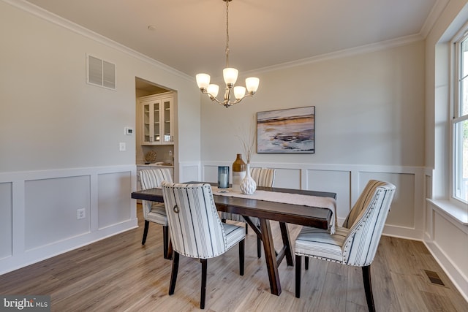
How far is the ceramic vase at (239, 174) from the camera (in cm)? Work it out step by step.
Edges: (239, 153), (239, 191)
Actual span ≈ 38.9 cm
Span in pixels = 191 - 153 = 38 px
Focal length ≈ 220 px
Depth = focal length · actual span / span in pixels = 220 · 38.9 / 38 = 225.2 cm
